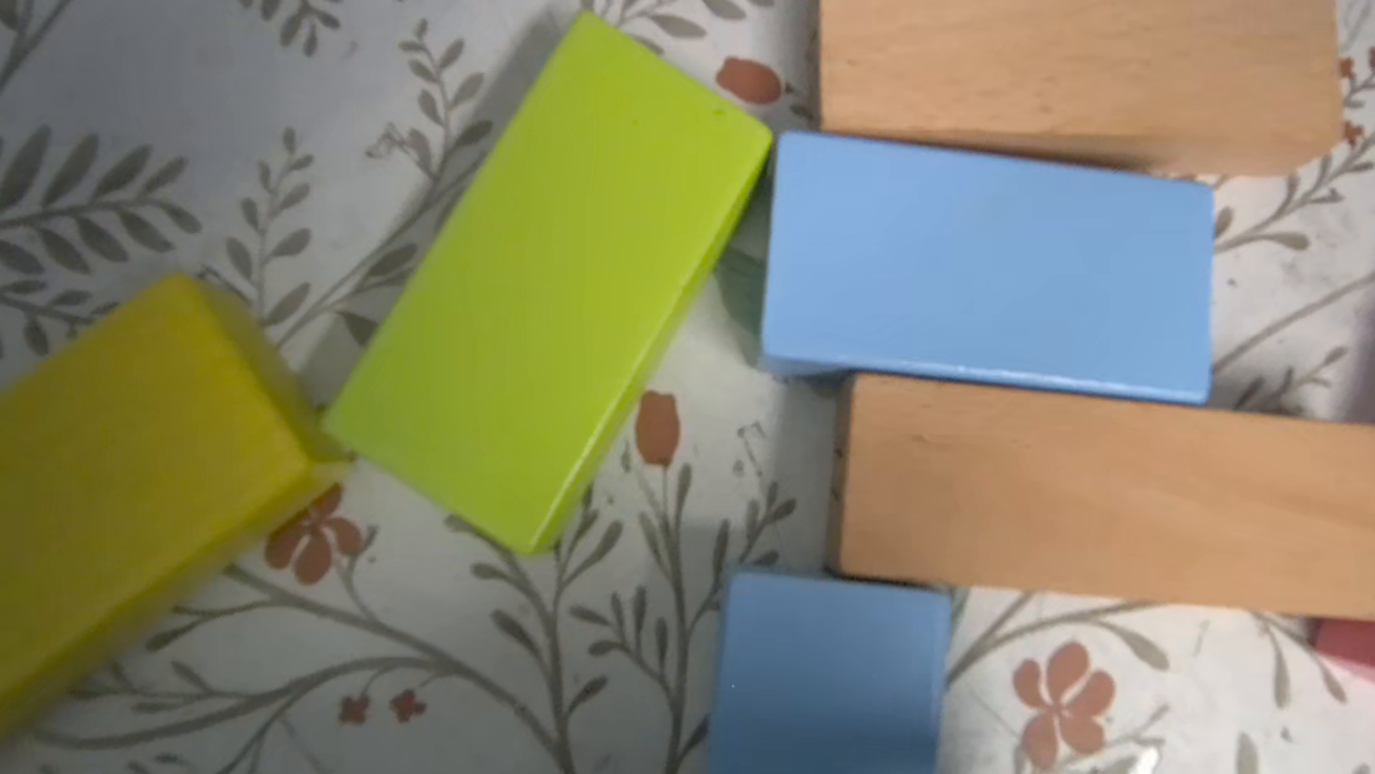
1. Would shifting the light blue block at pixel (945,262) a little to the left in the picture bring it closer to the lime green block at pixel (506,365) there?
Yes.
2. If this photo were flipped top to bottom, would the lime green block at pixel (506,365) appear to the right or left of the light blue block at pixel (945,262)?
Left.
